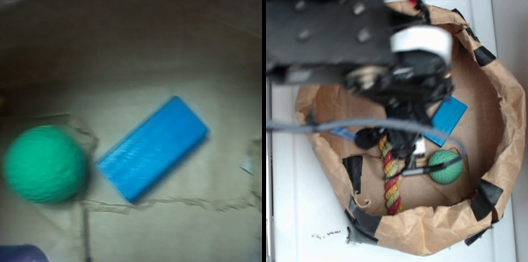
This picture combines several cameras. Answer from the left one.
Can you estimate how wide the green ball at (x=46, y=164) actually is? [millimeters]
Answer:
~43 mm
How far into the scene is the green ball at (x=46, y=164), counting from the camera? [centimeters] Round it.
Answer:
~14 cm
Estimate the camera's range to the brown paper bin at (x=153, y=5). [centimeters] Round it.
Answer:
~14 cm
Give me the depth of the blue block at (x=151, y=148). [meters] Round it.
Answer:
~0.17 m
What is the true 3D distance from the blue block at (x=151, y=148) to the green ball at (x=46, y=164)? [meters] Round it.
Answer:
~0.06 m
